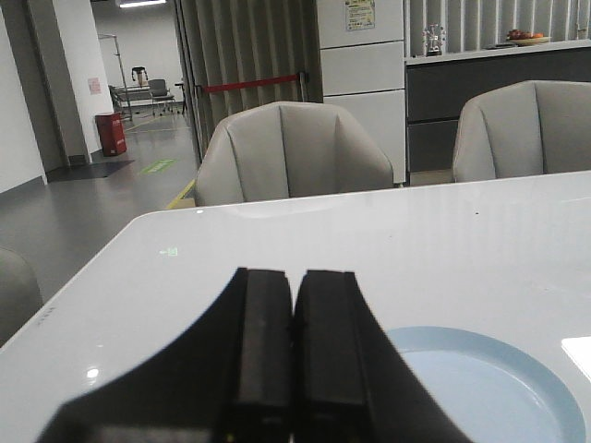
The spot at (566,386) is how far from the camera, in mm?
about 350 mm
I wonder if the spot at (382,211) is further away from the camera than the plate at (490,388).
yep
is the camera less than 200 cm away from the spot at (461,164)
yep
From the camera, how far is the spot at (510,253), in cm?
about 59.0 cm
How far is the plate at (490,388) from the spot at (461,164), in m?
about 0.702 m
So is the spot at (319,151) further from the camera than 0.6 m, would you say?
yep
